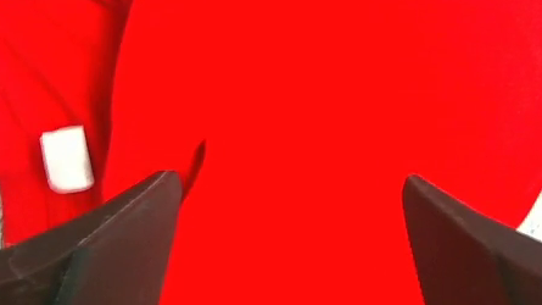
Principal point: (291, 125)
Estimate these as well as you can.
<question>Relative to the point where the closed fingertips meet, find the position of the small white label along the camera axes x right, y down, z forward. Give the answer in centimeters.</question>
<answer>(-9.3, -0.9, 4.7)</answer>
